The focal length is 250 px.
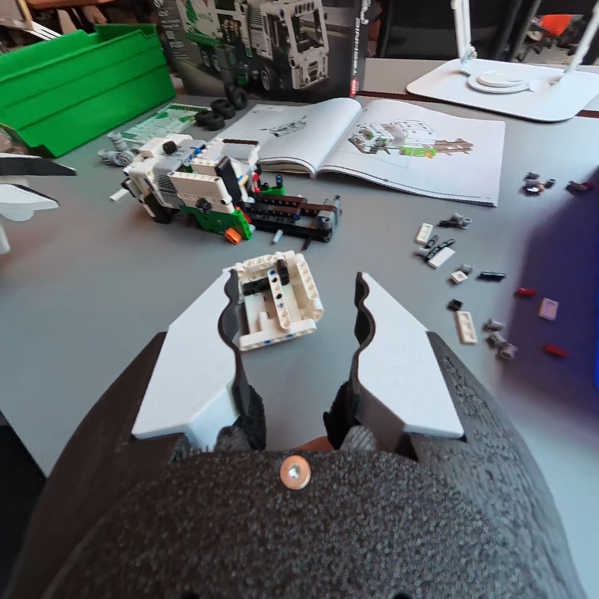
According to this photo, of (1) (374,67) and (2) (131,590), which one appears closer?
(2) (131,590)

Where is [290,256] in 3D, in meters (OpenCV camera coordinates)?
(-0.007, -0.034, 0.196)

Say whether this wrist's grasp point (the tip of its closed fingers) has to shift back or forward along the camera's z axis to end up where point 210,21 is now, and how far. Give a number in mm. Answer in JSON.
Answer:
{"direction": "forward", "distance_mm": 248}

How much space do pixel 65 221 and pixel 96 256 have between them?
9.8cm

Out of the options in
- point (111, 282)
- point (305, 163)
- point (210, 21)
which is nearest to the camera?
point (111, 282)

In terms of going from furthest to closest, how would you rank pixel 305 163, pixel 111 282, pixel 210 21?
pixel 210 21
pixel 305 163
pixel 111 282

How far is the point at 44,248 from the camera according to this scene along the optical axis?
28.7cm

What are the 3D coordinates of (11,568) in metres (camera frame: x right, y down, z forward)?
(-0.178, 0.167, 0.156)

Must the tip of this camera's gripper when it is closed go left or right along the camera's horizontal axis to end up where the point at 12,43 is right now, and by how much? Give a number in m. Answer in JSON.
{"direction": "left", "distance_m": 1.095}

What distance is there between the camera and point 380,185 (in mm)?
280

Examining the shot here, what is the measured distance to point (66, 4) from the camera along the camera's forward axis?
2.315 meters

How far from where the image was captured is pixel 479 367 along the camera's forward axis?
0.164 m

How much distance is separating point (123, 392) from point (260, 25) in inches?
20.83

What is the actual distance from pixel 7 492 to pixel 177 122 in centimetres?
52.4

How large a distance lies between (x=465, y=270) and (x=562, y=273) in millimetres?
70

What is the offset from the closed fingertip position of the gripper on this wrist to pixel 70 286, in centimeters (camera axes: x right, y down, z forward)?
(-22.6, 0.2, 9.6)

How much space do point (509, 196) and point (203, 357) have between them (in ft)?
1.029

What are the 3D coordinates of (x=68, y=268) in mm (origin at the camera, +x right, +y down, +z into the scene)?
(-241, -32, 263)

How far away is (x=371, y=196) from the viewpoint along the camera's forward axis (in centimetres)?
27.2

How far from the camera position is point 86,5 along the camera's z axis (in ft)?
7.115

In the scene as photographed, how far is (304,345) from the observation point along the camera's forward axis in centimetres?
18.6

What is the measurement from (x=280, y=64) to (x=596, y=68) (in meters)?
0.470

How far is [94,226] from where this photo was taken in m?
0.301

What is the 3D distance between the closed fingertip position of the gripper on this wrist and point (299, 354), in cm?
6.3

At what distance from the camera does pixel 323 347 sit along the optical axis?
7.22 inches

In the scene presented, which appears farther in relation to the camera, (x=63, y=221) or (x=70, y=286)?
(x=63, y=221)

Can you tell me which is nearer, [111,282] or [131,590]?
[131,590]
